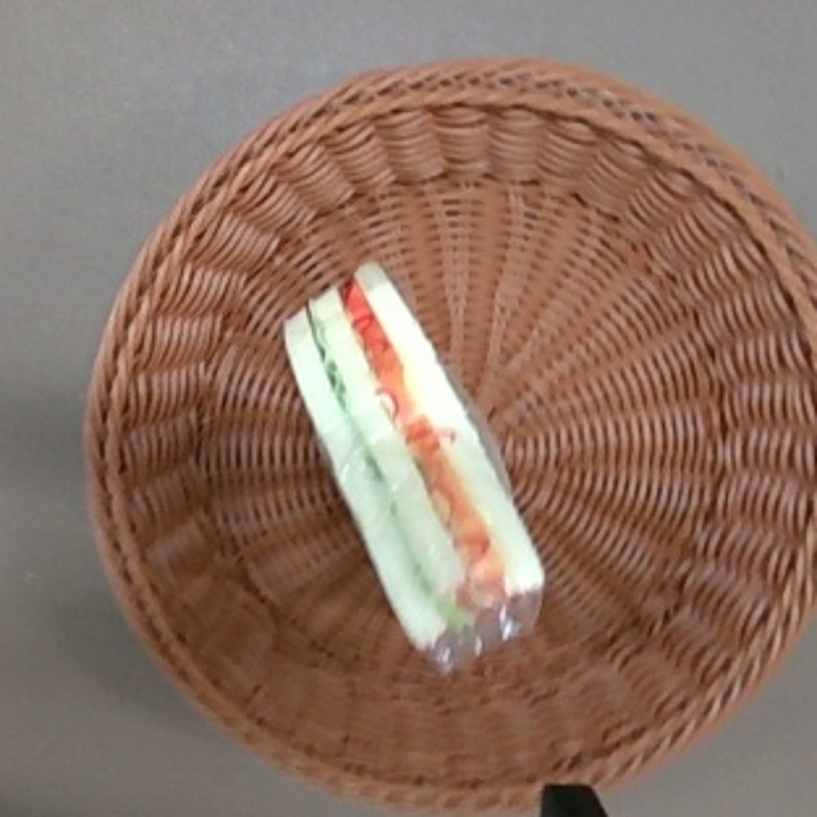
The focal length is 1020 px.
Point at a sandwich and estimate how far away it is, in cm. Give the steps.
Location: (412, 467)
Edges: (344, 495), (485, 433)
Span in pixels = sqrt((485 - 344)**2 + (495 - 433)**2) = 154 px
Actual span ~ 5.3 cm
Depth = focal length * actual span / span in pixels = 1020 * 5.3 / 154 = 35.1 cm
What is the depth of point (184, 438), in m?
0.43
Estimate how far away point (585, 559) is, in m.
0.44
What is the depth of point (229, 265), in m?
0.40
